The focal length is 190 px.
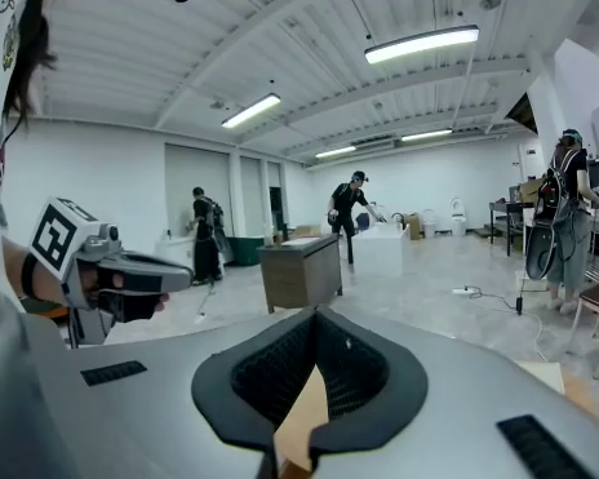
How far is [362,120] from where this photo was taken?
3.556 meters

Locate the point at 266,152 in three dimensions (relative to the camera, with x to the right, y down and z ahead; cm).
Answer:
(-94.7, -236.9, 503.8)

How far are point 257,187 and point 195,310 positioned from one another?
3.610 metres

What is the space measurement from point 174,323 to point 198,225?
1.659 m

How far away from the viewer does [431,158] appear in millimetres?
4252

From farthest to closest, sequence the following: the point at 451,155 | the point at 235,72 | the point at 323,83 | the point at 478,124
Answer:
the point at 451,155 → the point at 478,124 → the point at 323,83 → the point at 235,72

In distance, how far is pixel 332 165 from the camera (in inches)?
210.30

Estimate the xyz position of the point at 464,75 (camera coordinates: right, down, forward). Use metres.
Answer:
(2.131, -2.092, 1.461)

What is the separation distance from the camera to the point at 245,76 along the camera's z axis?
6.620 feet

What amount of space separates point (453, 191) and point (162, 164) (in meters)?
6.683

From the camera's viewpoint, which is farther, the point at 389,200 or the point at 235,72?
the point at 389,200

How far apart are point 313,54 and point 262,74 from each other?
2.411ft

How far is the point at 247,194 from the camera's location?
477.3cm

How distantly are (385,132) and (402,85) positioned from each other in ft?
5.787

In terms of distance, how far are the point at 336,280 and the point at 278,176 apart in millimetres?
4176

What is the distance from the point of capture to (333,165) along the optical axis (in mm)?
5335

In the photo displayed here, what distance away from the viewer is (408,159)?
4611 millimetres

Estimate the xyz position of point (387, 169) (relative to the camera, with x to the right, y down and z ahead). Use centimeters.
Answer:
(253.0, -197.0, 498.9)

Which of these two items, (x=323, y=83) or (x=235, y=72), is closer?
(x=235, y=72)

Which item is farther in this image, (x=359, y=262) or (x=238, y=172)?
(x=238, y=172)

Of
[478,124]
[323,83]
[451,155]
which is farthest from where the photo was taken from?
[451,155]

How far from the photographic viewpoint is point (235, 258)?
4.248 m

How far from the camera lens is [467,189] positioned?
3890 millimetres
